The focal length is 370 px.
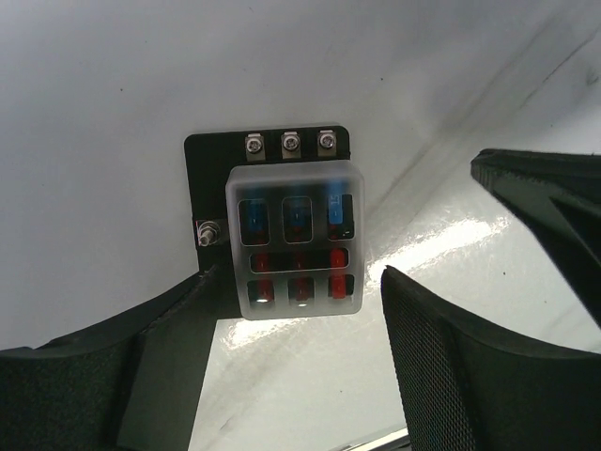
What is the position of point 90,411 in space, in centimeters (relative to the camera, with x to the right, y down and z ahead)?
(-3.7, 3.3, 6.5)

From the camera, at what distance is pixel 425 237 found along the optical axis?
17.4cm

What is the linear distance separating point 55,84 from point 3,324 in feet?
0.386

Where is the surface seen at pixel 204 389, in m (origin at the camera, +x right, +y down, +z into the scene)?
(-0.050, 0.084, 0.189)

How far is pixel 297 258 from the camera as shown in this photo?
14.2cm

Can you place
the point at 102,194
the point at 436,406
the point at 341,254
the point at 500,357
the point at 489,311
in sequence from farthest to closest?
the point at 489,311 → the point at 102,194 → the point at 341,254 → the point at 436,406 → the point at 500,357

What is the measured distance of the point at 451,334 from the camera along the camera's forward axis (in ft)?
0.265

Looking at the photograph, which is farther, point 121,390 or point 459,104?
point 459,104

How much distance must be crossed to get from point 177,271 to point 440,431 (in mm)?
130

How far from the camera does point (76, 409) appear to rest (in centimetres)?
6.0

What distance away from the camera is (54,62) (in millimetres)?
150

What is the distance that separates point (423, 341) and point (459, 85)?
0.116 metres

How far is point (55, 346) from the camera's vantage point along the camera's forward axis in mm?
71

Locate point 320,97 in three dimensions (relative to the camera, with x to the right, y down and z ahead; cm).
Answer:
(0.9, -5.6, 15.7)

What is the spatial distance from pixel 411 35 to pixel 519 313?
5.65 inches

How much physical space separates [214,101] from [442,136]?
0.101 m

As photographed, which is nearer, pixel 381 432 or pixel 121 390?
pixel 121 390

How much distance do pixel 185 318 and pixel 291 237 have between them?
0.050 metres

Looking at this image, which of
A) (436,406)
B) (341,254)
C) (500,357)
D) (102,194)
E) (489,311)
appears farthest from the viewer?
(489,311)

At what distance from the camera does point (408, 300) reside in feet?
0.364

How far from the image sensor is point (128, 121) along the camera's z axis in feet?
0.514

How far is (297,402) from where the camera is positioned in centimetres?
19.3

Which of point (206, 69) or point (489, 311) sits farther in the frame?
point (489, 311)
